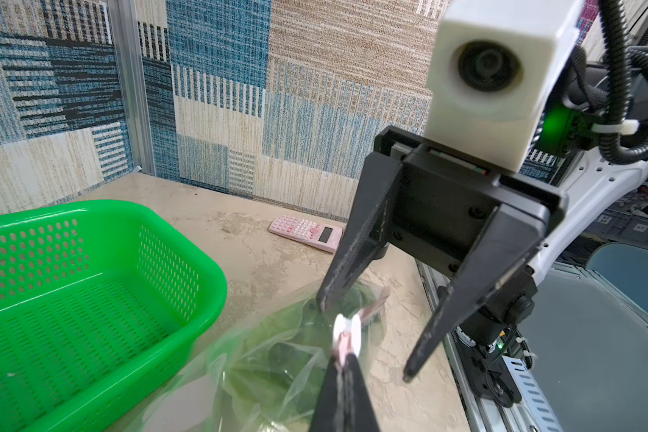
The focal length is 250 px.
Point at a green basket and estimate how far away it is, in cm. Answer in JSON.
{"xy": [110, 294], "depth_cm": 33.8}
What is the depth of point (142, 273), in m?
0.362
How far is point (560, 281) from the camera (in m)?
0.670
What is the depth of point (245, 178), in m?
0.667
